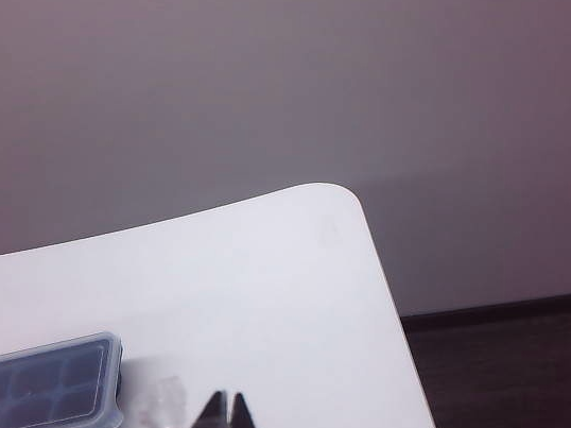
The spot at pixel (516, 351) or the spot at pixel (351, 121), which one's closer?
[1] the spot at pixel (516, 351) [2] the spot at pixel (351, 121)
2
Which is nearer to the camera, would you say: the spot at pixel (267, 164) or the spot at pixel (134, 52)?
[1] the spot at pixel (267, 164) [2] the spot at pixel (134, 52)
2
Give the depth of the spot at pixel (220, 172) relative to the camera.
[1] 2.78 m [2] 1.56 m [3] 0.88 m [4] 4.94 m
3
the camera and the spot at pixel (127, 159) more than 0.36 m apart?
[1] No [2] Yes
2
